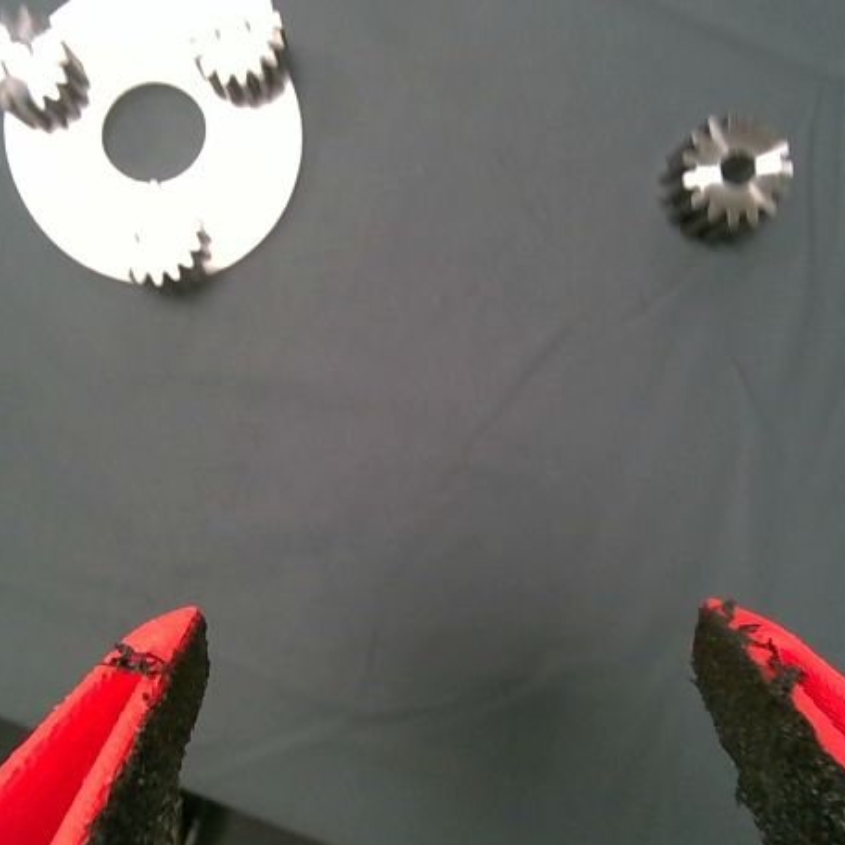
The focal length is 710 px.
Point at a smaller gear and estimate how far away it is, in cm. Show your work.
Position in the image: (727, 176)
Edge pixels: (675, 154), (776, 205)
Size in pixels = √((776 - 675)² + (205 - 154)²) = 113 px
Actual size ≈ 5.3 cm
Distance = focal length · actual size / size in pixels = 710 · 5.3 / 113 = 33.3 cm
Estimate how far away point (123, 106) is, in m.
0.336
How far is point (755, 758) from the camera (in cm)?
8.0
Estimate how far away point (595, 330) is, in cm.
35.4
